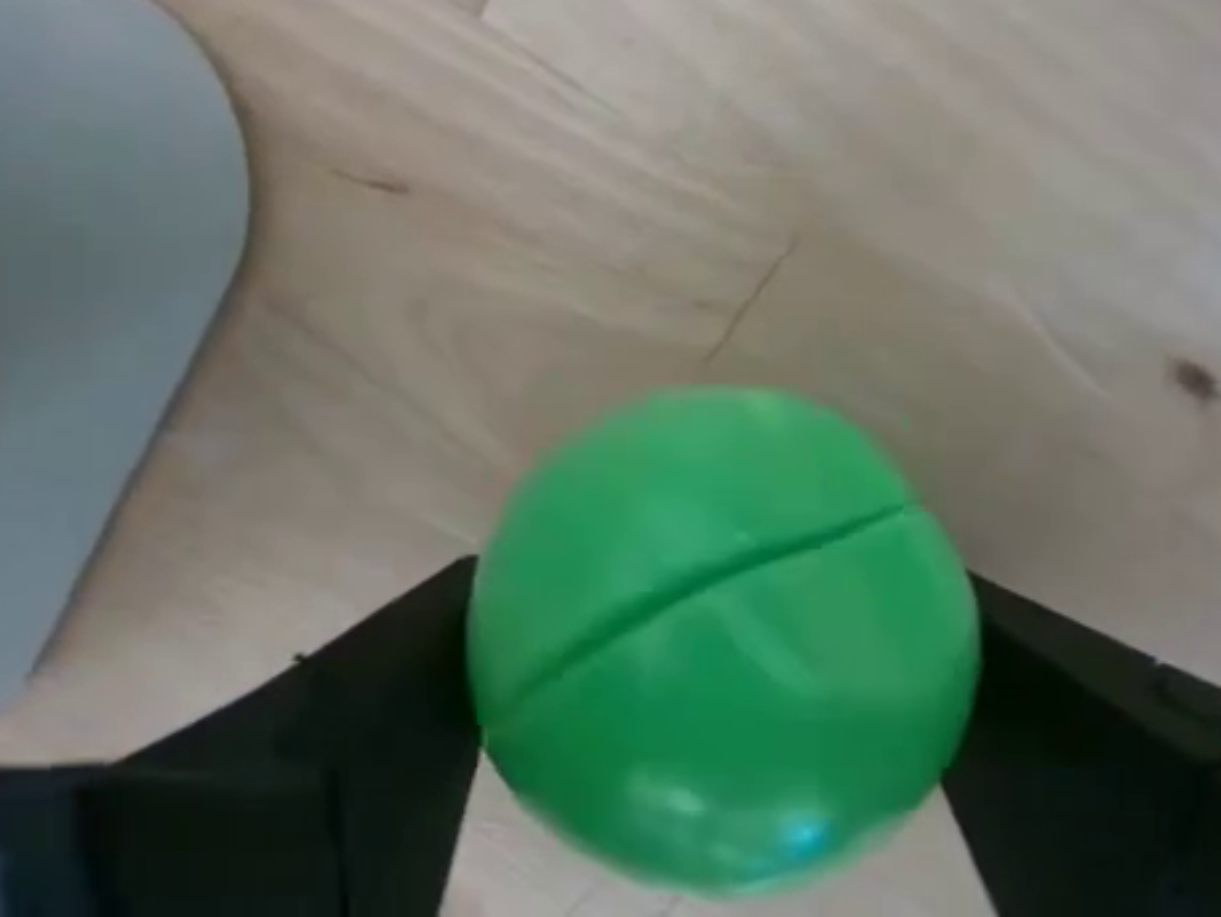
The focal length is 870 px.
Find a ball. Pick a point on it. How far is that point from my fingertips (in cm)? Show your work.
Where the fingertips would meet: pixel (693, 590), depth ≈ 10.9 cm
Ball: pixel (513, 678), depth ≈ 7.8 cm
Forward = object depth - fingertip depth = 7.8 - 10.9 = -3.1 cm
Right of the fingertips ≈ -1.9 cm
Down from the fingertips ≈ 0.3 cm
Straight-line distance = √(forward² + right² + down²) = √((-3.1)² + (-1.9)² + 0.3²) = 3.6 cm
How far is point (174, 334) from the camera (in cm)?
12.8
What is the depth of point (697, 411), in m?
0.085
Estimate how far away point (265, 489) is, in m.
0.134
